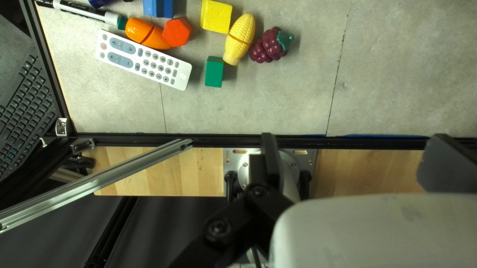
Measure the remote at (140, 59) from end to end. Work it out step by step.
Actual span ≈ 14.9 cm
Opposite edges: (97, 43), (188, 78)
Span in the image = √((188 − 97)² + (78 − 43)²) = 97 px
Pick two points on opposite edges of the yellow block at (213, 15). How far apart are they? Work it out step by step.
Actual span ≈ 4.3 cm
Opposite edges: (201, 14), (230, 18)
Span in the image = √((230 − 201)² + (18 − 14)²) = 29 px
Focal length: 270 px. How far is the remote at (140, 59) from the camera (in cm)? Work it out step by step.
Distance = focal length × actual span / span in the image = 270 × 14.9 / 97 = 41.5 cm
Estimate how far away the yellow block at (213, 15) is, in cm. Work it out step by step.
Distance = focal length × actual span / span in the image = 270 × 4.3 / 29 = 40.0 cm
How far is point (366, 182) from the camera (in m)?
0.570
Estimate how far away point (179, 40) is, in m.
0.391
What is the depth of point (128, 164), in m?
0.419
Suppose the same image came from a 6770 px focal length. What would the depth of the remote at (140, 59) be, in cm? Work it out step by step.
Distance = focal length × actual span / span in the image = 6770 × 14.9 / 97 = 1039.9 cm
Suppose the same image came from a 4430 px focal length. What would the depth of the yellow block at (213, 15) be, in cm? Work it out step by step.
Distance = focal length × actual span / span in the image = 4430 × 4.3 / 29 = 656.9 cm
